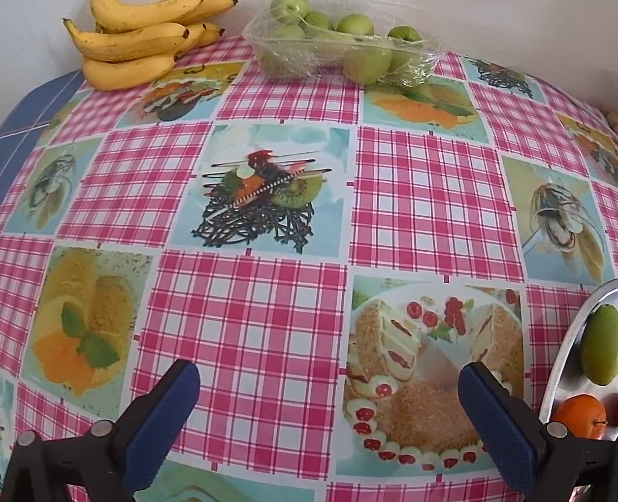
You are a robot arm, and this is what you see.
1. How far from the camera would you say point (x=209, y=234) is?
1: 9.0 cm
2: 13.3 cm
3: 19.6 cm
3
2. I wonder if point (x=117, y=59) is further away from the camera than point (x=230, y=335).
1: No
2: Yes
2
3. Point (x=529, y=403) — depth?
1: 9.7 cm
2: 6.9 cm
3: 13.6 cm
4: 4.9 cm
3
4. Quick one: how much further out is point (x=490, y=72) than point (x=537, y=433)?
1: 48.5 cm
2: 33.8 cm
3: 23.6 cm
3
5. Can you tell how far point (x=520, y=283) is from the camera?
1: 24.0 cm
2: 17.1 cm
2
